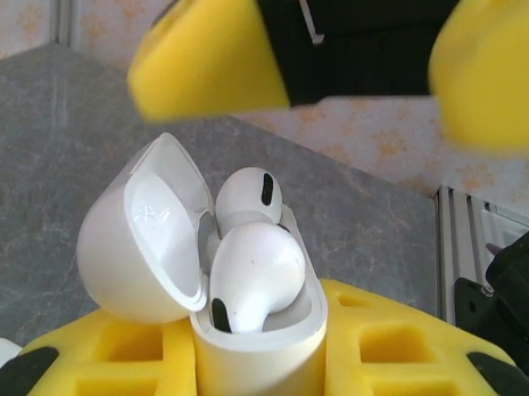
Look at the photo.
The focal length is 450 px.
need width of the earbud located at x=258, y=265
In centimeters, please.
1.4 cm
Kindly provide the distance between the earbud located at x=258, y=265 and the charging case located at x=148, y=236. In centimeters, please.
1.7 cm
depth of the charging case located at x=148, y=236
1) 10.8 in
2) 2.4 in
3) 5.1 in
2
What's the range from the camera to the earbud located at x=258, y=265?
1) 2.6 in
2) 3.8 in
1
